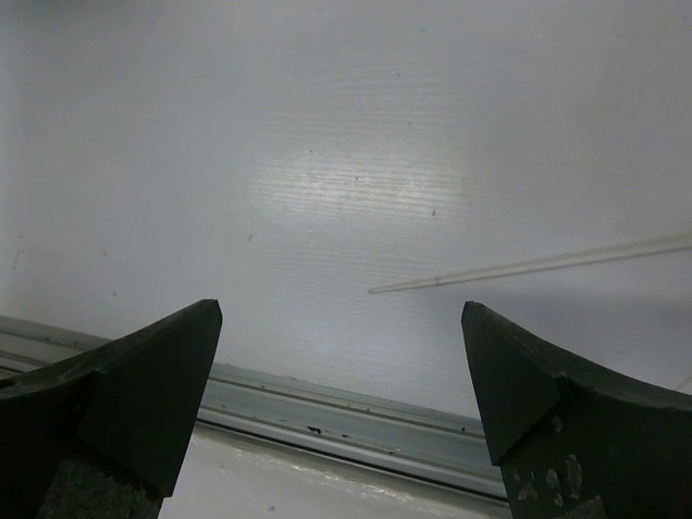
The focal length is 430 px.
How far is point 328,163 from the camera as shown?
12.13 inches

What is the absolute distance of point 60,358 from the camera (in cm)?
44.0

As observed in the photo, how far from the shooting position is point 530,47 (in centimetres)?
25.2

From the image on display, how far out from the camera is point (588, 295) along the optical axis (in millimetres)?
252

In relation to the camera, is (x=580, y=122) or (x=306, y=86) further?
(x=306, y=86)

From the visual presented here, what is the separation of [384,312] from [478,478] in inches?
5.30

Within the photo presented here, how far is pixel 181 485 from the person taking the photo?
15.04 inches

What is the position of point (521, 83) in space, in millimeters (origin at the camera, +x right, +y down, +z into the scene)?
(107, -108, 255)

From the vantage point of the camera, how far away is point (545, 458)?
0.275 ft

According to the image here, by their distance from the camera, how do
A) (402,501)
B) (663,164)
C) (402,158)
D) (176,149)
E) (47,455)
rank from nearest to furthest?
(47,455)
(663,164)
(402,158)
(402,501)
(176,149)

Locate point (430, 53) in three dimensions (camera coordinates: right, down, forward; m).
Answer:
(0.055, -0.134, 0.274)

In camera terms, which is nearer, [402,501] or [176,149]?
[402,501]

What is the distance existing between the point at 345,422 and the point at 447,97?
0.25 metres

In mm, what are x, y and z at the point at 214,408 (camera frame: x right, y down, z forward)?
(-116, 131, 378)

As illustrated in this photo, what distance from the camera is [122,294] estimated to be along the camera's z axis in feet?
1.30

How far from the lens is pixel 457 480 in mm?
305

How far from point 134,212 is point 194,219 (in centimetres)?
6.7

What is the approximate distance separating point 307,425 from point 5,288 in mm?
367

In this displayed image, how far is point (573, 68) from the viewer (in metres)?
0.24

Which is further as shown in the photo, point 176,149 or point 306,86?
point 176,149

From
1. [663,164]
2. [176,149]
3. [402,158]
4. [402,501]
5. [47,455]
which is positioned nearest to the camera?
[47,455]

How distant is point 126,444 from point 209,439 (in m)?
0.31

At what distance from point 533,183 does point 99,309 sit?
15.52 inches
